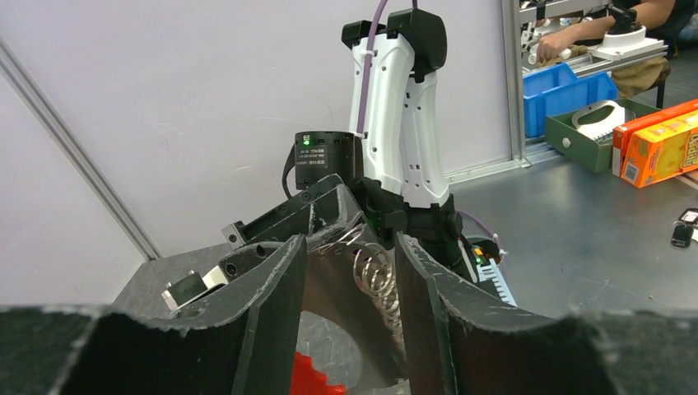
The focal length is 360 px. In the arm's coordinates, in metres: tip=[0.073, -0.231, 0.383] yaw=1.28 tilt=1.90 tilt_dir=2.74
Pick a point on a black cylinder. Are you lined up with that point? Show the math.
Black cylinder: at (328, 150)
Going straight down, the gripper lands at: (360, 267)
Gap right in the image ≈ -0.028 m
Gap up in the image ≈ 0.171 m
Image right, in the arm's axes = (cos(yaw), sin(yaw)) = (cos(1.28), sin(1.28)) = (0.287, 0.958)
Image up, in the arm's axes = (-sin(yaw), cos(yaw)) = (-0.958, 0.287)
Move = gap right × image right + gap up × image up = -0.028 × (0.287, 0.958) + 0.171 × (-0.958, 0.287) = (-0.172, 0.022) m
Target = tip + move = (0.073, -0.231) + (-0.172, 0.022) = (-0.099, -0.209) m
Distance to move = √((-0.172)² + 0.022²) = 0.173 m
Lined up (within 0.02 m)? 0.173 ≥ 0.02, so no
